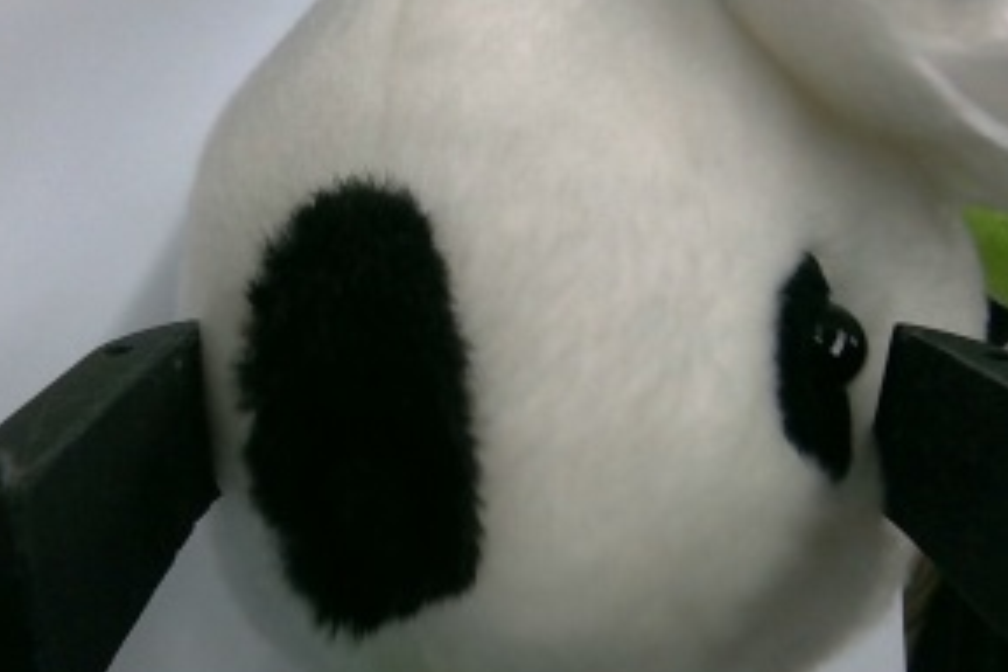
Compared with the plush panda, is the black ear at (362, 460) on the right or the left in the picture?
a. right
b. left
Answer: b
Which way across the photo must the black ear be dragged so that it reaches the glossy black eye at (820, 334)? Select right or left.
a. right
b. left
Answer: a
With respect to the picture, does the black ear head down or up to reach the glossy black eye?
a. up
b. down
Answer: a
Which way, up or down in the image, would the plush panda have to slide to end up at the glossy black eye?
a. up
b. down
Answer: b
